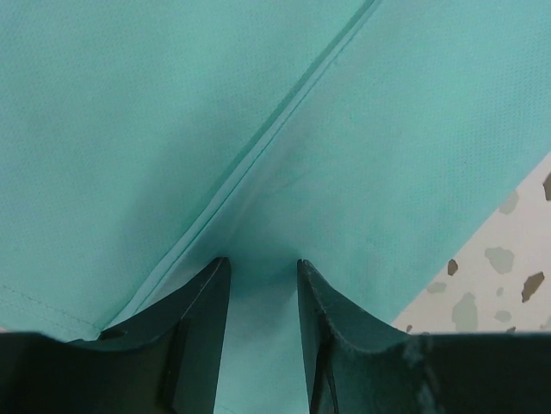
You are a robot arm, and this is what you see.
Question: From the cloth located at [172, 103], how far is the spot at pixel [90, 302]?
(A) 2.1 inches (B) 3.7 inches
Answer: (B) 3.7 inches

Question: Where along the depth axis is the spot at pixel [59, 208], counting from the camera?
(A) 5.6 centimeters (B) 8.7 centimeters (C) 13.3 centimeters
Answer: (C) 13.3 centimeters

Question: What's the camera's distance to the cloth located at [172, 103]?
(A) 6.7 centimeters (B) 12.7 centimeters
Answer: (B) 12.7 centimeters

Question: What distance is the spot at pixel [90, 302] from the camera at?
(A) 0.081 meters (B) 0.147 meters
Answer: (B) 0.147 meters

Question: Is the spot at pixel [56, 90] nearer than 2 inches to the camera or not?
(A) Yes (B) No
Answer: (B) No

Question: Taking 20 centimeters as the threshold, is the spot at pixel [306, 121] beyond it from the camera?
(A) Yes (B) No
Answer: (B) No

